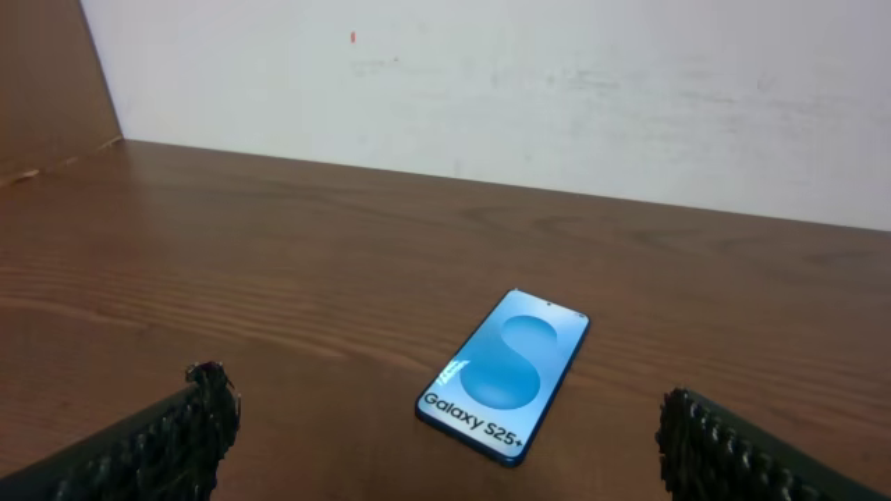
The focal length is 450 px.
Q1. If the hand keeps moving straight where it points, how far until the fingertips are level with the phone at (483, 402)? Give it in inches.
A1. 5.8 in

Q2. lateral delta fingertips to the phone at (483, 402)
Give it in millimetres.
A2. Right: 23 mm

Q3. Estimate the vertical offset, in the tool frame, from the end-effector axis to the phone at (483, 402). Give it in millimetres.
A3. Down: 144 mm

